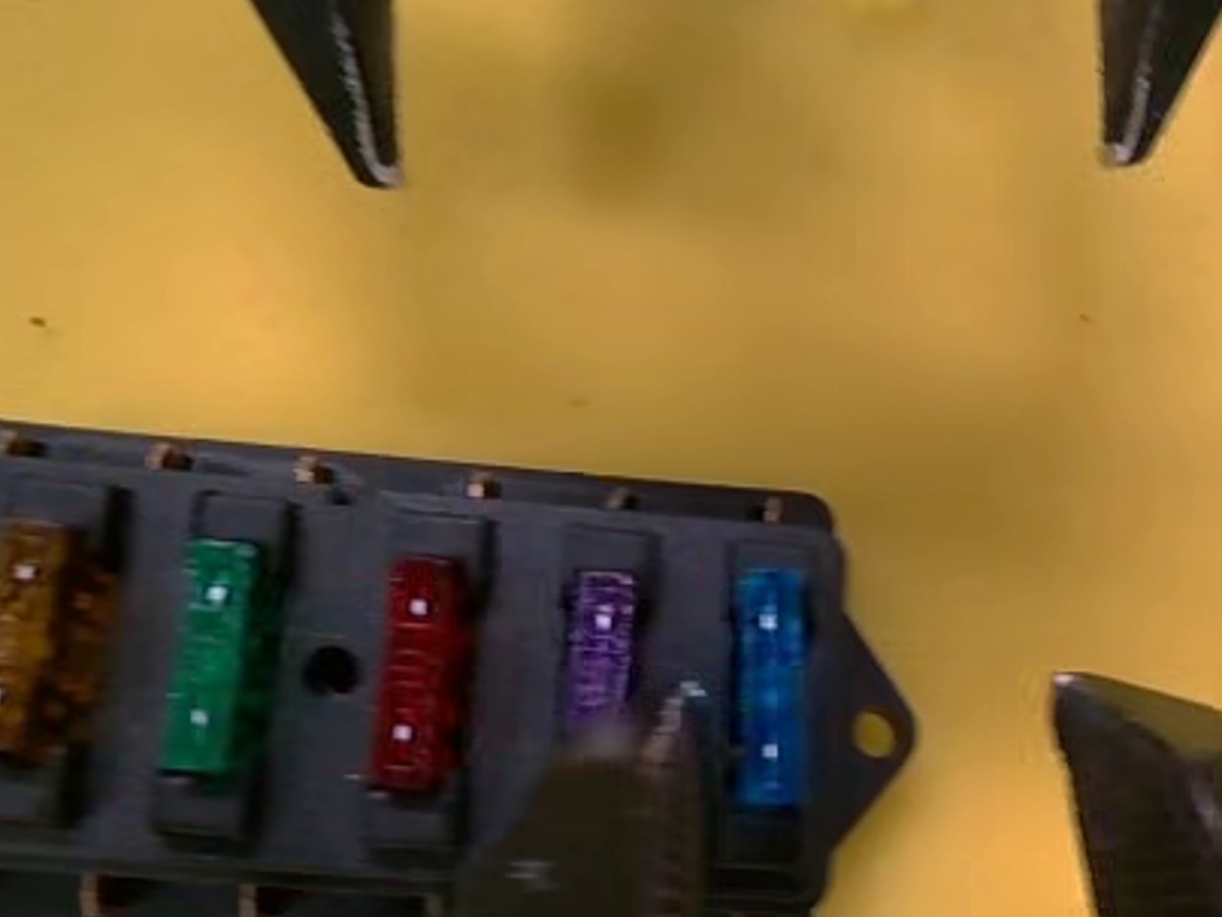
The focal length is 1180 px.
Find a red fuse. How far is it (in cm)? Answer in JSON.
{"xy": [424, 670], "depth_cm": 10.8}
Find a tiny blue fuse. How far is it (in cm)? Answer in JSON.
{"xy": [766, 588], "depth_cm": 11.3}
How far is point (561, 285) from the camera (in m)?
0.141
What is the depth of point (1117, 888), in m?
0.087
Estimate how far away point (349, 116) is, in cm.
10.9
